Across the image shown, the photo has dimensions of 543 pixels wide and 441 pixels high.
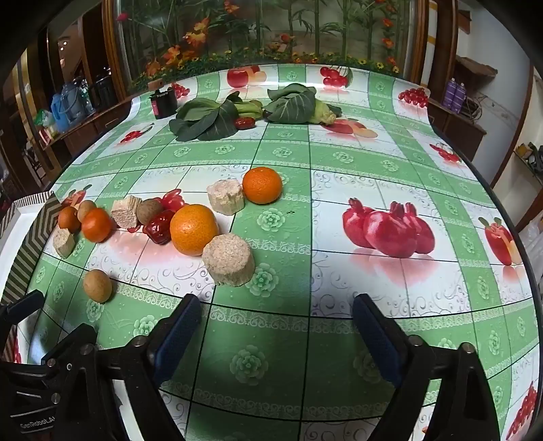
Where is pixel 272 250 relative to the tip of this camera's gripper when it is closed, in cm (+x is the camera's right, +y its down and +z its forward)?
(-0.1, -3.0, 1.2)

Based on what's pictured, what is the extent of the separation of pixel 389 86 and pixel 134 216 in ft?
1.684

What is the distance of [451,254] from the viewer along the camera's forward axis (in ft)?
0.440

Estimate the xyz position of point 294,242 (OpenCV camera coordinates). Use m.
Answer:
(0.015, 0.000, 0.145)

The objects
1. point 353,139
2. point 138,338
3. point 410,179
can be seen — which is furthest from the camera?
point 353,139

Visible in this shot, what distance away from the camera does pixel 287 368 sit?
96mm

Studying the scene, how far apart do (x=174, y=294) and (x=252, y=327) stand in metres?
0.055

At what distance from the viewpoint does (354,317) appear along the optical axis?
106 millimetres

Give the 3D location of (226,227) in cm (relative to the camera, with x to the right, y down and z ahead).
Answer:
(-3.4, -1.0, 15.3)

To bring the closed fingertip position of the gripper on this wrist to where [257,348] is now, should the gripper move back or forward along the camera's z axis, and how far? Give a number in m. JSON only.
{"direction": "back", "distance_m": 0.026}

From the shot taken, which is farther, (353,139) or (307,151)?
(353,139)

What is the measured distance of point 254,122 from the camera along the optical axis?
25.7 cm

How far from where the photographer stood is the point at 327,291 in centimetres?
12.2

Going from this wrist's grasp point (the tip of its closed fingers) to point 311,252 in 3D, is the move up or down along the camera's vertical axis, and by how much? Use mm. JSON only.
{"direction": "up", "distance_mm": 29}

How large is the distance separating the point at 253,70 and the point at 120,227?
41.9 cm

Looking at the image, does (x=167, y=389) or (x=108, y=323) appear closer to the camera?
(x=167, y=389)

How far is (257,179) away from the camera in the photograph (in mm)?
151

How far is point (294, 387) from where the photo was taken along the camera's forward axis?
89 millimetres

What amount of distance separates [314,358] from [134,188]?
0.766 ft

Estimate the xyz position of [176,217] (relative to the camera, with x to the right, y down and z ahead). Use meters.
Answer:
(-0.060, -0.015, 0.121)

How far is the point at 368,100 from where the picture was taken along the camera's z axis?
1.110ft

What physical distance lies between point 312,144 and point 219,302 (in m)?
0.204

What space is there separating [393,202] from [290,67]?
1.238ft

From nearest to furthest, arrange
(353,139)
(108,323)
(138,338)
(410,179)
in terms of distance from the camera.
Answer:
1. (138,338)
2. (108,323)
3. (410,179)
4. (353,139)

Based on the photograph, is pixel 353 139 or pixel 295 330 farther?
pixel 353 139

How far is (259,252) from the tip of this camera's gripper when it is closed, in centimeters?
3.3

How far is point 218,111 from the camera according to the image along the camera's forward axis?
241 millimetres
